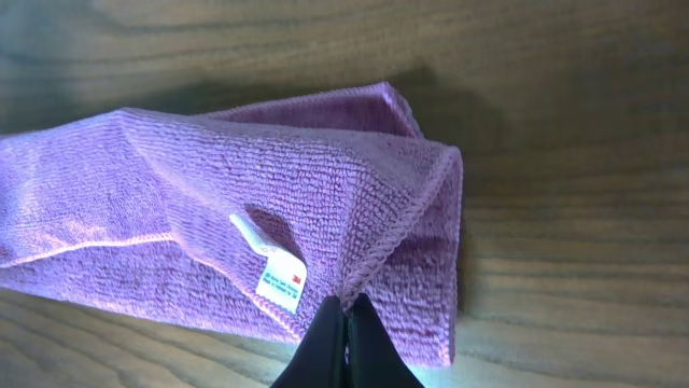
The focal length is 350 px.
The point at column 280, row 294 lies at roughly 13.9 centimetres from the camera.
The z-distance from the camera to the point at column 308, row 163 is 12.8 centimetres.
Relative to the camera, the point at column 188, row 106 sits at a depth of 19.6 centimetres.
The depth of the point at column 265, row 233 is 13.8 centimetres.
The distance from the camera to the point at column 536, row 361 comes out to 13.0 centimetres.
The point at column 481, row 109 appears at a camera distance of 13.9 centimetres.
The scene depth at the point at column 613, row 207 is 12.2 centimetres.
